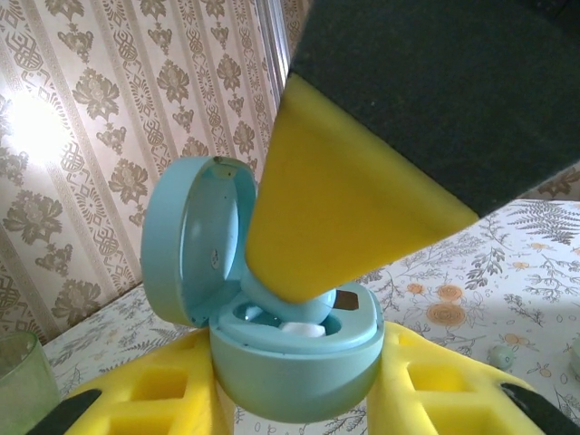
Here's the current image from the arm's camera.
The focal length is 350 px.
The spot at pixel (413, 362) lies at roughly 6.8 cm from the camera.
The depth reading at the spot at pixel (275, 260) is 6.6 cm.
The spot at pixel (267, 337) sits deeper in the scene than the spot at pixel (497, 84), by 2.4 cm.
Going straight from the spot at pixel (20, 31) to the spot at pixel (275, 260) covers 55.7 cm.
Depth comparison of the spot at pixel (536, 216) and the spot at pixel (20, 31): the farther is the spot at pixel (536, 216).
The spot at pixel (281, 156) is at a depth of 5.3 cm.
